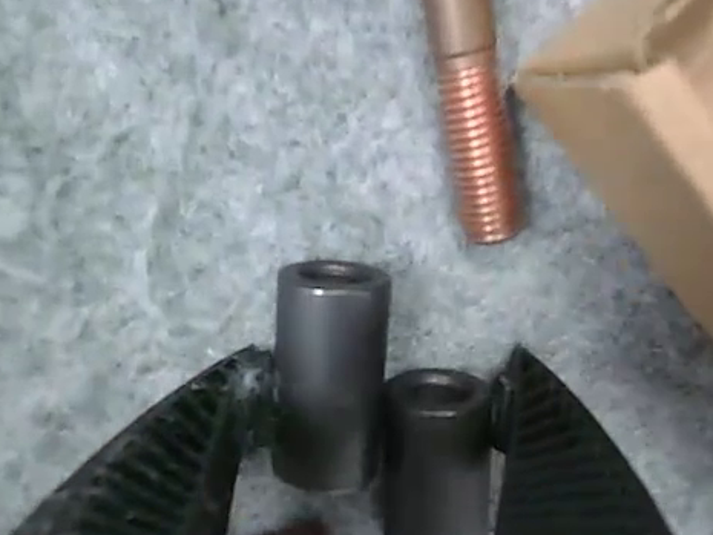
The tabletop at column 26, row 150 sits 4.2 in from the camera.
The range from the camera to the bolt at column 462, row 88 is 4.0 in.
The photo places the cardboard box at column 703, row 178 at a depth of 2.8 in.
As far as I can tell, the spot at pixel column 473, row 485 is 4.2 in from the camera.
